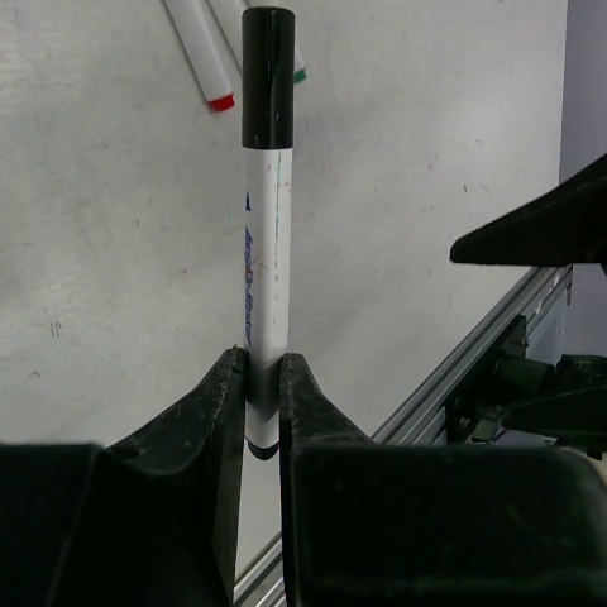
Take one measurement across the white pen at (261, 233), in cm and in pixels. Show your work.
Physical size ≈ 1.2 cm
Endpoints: (244, 233), (290, 233)
Apparent size = 290 - 244 = 46 px
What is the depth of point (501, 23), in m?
0.447
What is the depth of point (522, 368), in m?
0.545
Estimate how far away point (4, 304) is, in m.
0.186
